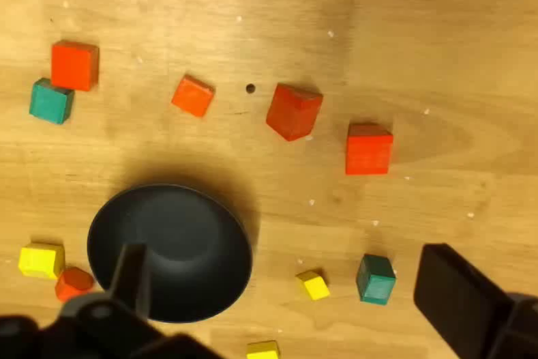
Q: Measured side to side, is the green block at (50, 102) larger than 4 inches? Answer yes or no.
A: No.
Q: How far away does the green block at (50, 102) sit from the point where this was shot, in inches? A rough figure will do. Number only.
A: 19
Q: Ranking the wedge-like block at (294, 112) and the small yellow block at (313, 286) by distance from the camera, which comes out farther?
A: small yellow block
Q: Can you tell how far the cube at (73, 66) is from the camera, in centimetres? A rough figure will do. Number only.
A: 46
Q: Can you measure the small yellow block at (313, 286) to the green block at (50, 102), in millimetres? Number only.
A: 340
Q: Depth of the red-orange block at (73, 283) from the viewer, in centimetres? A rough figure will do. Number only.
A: 59
